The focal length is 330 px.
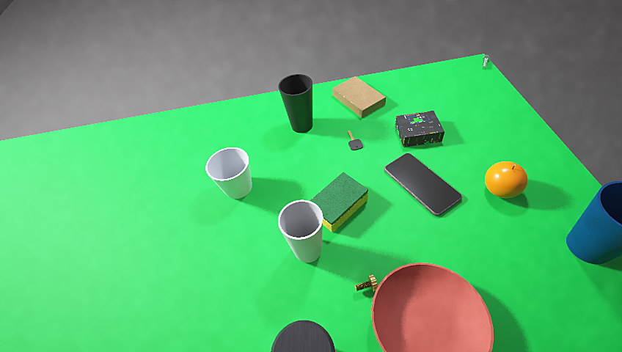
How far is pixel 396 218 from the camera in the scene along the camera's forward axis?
1.925 feet

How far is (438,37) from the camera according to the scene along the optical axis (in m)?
2.04

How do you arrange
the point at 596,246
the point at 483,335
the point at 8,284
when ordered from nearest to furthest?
the point at 483,335 → the point at 596,246 → the point at 8,284

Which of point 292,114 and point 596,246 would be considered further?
point 292,114

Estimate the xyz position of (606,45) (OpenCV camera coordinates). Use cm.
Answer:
(162.7, -71.6, 181.9)

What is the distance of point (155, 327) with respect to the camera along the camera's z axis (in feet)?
1.68

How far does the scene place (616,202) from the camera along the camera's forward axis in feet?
1.57

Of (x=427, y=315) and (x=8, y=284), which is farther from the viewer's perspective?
(x=8, y=284)

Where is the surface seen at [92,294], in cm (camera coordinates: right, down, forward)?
(-36.7, 19.9, 55.7)

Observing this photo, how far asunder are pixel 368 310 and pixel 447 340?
11.2cm

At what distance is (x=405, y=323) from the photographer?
1.560 ft

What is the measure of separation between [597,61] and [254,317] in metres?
2.19

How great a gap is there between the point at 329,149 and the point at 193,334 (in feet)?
1.38

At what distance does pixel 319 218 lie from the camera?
1.654ft

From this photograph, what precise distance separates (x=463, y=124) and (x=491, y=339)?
43.9 centimetres

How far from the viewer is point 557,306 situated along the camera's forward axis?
0.47 metres

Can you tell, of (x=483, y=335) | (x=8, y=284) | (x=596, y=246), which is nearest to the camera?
(x=483, y=335)

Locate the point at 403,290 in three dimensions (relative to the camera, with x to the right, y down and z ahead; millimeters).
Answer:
(140, 173, 499)

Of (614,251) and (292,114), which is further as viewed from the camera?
(292,114)

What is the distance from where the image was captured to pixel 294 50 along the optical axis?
2111 mm

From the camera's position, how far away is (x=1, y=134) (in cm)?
188.6

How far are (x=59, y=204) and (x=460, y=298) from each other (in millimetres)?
777

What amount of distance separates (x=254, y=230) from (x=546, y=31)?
7.346ft
